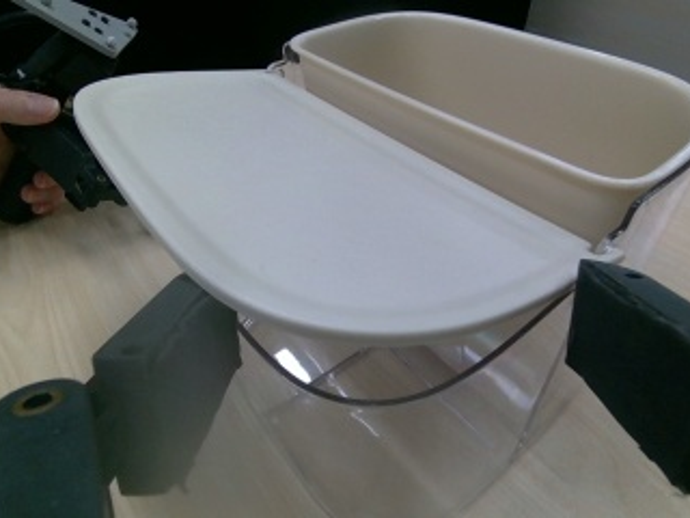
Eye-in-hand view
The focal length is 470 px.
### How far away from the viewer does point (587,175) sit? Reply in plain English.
The z-distance from the camera to point (587,175) is 11.5 centimeters.

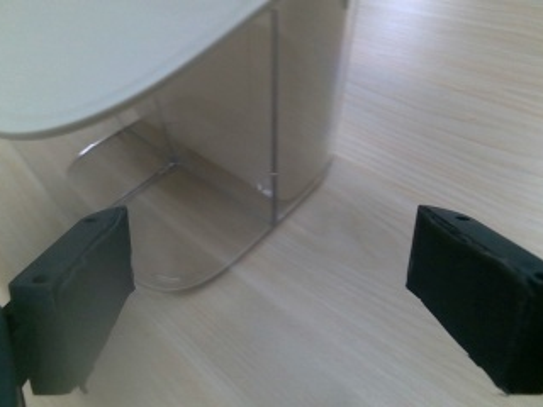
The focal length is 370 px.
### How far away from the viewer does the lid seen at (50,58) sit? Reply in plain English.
The z-distance from the camera to the lid seen at (50,58) is 11.1 centimeters.

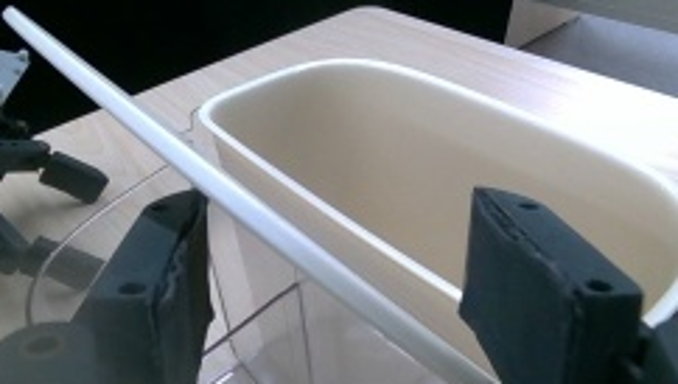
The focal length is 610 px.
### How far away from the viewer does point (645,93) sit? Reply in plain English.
The z-distance from the camera to point (645,93) is 49.0 centimeters.

